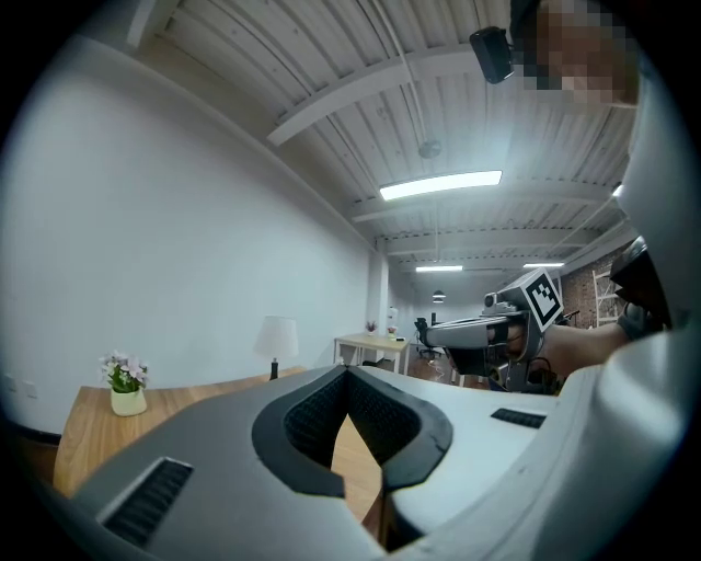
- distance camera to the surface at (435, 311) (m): 5.099
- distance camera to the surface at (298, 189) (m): 1.716
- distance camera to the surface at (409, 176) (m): 1.875
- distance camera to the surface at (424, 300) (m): 5.336
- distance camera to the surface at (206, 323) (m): 0.942
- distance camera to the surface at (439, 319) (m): 4.979
